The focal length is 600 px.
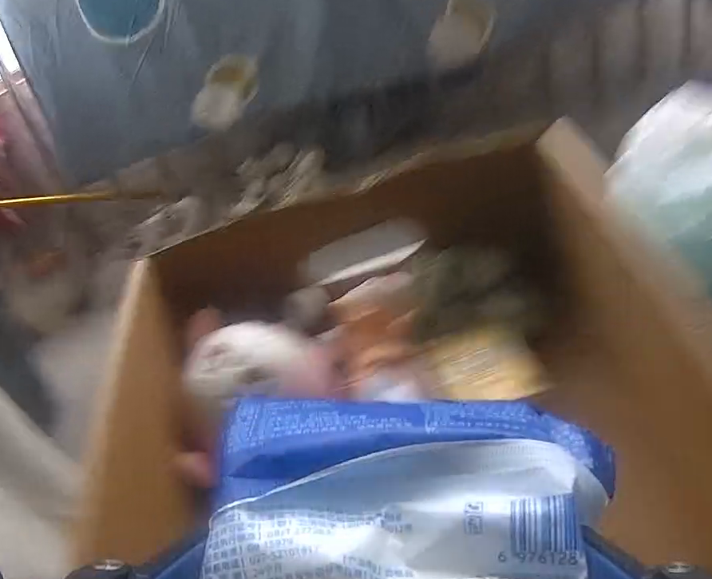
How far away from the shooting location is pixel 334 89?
1.38 metres

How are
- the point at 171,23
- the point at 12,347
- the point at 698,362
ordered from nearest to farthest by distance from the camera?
the point at 698,362 → the point at 12,347 → the point at 171,23

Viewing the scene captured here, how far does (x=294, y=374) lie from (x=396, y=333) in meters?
0.07

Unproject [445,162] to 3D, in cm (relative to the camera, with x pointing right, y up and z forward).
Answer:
(5.4, 8.0, 36.0)

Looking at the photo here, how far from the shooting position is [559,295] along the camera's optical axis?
14.02 inches

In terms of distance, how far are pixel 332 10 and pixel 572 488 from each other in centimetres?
134.6

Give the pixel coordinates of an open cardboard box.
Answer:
(650, 329)

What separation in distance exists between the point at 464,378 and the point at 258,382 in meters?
0.11

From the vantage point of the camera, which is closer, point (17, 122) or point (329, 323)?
point (329, 323)

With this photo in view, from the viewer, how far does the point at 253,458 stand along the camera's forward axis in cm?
13.6

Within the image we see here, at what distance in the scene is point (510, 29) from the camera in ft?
4.32

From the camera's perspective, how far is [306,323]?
14.32 inches

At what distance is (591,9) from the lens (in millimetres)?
1287

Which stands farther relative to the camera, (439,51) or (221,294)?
(439,51)

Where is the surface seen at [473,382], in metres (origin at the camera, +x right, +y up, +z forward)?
(0.065, -0.051, 0.323)

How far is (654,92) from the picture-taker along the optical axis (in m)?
1.43

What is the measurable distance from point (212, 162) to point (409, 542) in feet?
4.85

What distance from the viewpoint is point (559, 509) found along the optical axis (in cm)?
11.1
